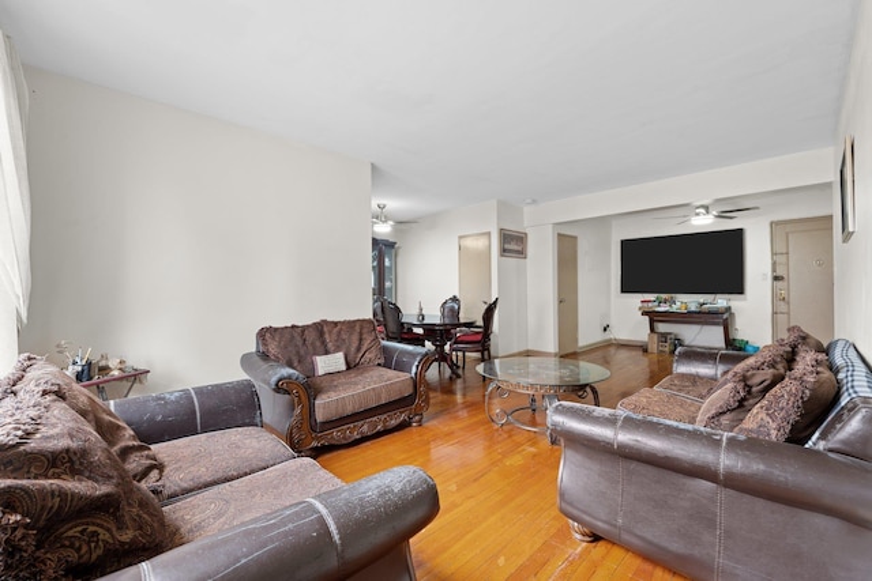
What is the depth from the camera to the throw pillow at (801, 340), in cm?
219.9
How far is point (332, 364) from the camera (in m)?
3.084
